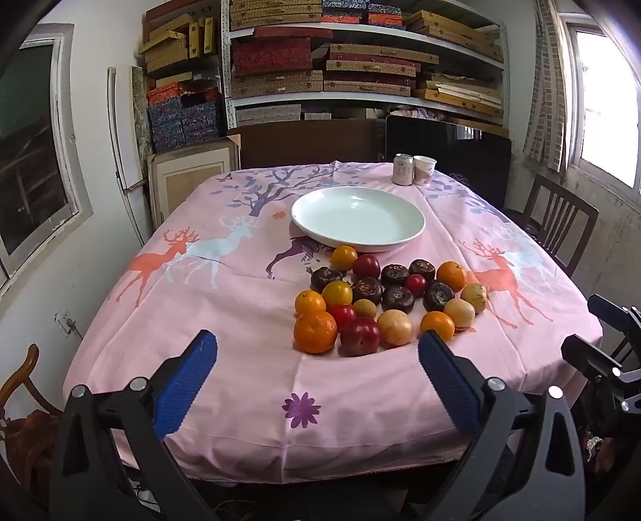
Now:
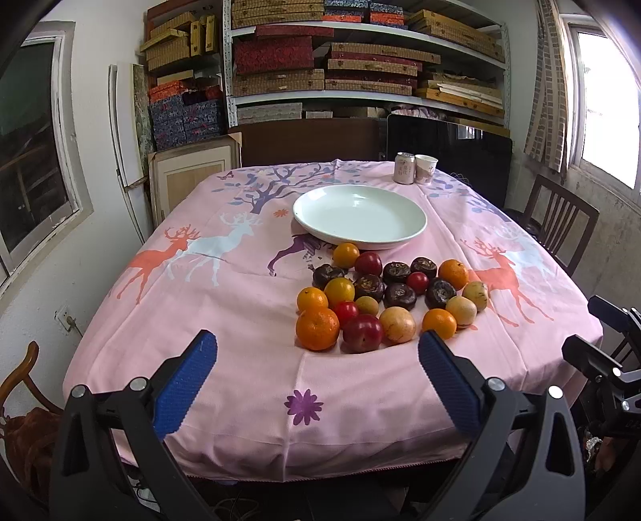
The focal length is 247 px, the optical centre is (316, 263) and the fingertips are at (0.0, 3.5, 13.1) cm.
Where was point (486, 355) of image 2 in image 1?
[484, 357]
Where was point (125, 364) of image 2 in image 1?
[124, 367]
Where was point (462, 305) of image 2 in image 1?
[461, 308]
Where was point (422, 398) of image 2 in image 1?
[420, 400]
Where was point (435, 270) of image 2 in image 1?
[433, 272]
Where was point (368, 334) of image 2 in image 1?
[365, 337]
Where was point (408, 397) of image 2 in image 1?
[406, 399]
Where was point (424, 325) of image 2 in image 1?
[422, 328]
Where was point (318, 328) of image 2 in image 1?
[316, 331]
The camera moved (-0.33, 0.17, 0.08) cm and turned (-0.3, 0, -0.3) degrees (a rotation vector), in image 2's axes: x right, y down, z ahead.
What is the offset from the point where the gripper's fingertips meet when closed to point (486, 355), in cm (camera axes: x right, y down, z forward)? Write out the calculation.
Match in image 1: (484, 357)
Lens distortion: too large to triangulate
Depth by eye: about 21.1 cm
Right of the camera: about 18.6 cm
Down from the camera: about 10.1 cm
Offset = (right, down, depth) - fingertips = (18.6, 10.1, 21.1) - (0.0, 3.5, 13.1) = (18.6, 6.6, 8.0) cm
If I closed now, would that point be between the fingertips? no
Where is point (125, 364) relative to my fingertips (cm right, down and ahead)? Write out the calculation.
Match in image 1: (124, 367)
Lens distortion: too large to triangulate
Depth by eye: about 20.3 cm
Right of the camera: about -22.2 cm
Down from the camera: about 11.7 cm
Offset = (right, down, depth) - fingertips = (-22.2, 11.7, 20.3) - (0.0, 3.5, 13.1) = (-22.2, 8.2, 7.2) cm
If I closed now, would that point be between the fingertips? no
